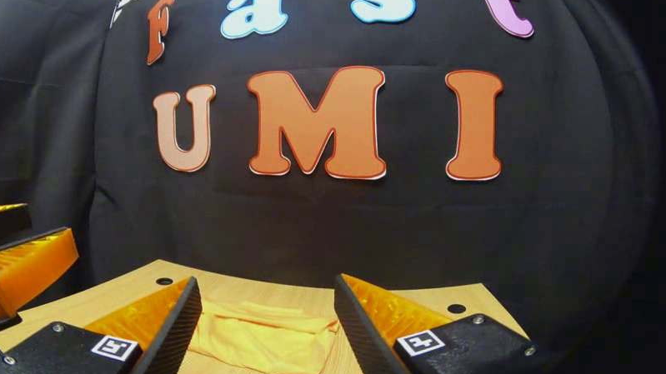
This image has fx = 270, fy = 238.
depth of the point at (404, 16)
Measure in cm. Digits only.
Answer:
60.7
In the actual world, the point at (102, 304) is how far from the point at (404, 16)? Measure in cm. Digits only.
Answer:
121.9
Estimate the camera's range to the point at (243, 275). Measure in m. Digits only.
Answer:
0.802
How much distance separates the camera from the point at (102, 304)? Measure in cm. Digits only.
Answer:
42.8
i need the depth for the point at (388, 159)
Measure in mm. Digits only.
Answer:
691
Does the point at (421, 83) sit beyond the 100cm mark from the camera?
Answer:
no
